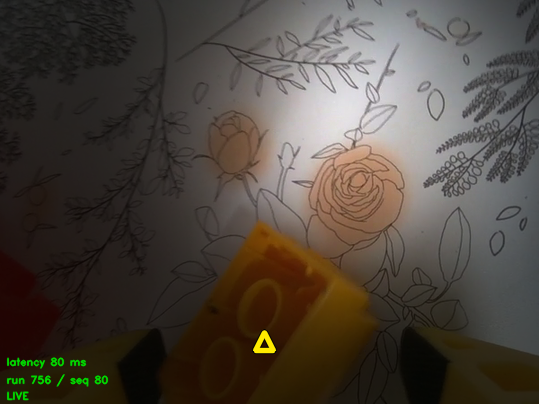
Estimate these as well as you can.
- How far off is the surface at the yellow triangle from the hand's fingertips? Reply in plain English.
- Distance from the claw tips to the surface at the yellow triangle is estimated at 24 mm.
